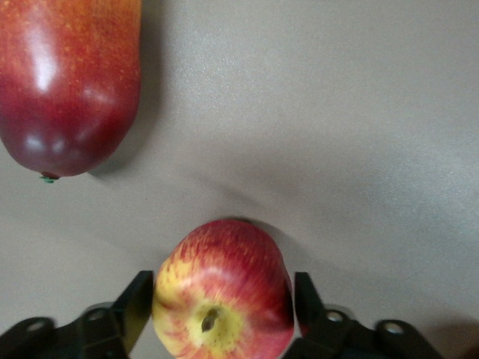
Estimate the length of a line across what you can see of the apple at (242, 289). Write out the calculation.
Real size ~ 6.4 cm
Endpoints: (155, 289), (290, 289)
Apparent size = 290 - 155 = 135 px
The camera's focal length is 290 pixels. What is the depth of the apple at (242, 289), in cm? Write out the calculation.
Depth = focal length * real size / apparent size = 290 * 6.4 / 135 = 13.7 cm
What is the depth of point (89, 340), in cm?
9.1
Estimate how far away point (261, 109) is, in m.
0.168
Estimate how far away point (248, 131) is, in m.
0.171
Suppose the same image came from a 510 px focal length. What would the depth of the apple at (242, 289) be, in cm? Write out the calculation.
Depth = focal length * real size / apparent size = 510 * 6.4 / 135 = 24.2 cm
